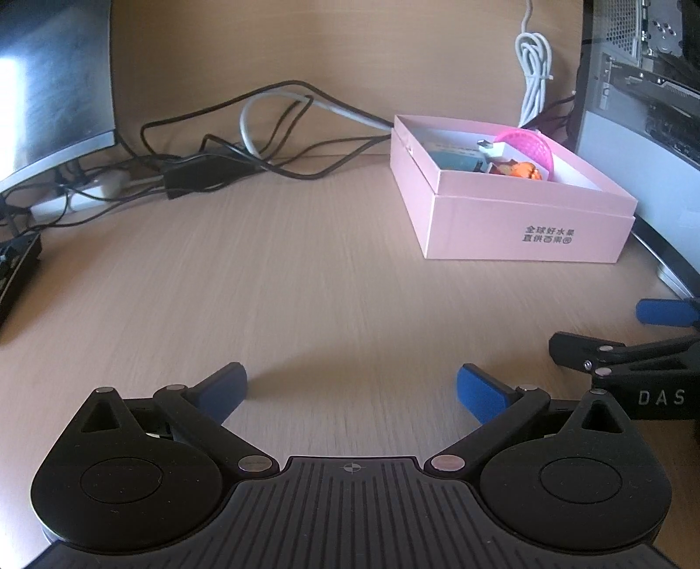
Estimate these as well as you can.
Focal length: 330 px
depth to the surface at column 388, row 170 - 37.4 cm
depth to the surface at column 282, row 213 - 29.1 cm
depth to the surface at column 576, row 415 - 7.2 cm
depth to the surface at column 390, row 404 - 14.9 cm
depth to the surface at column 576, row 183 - 28.9 cm
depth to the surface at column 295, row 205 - 30.4 cm
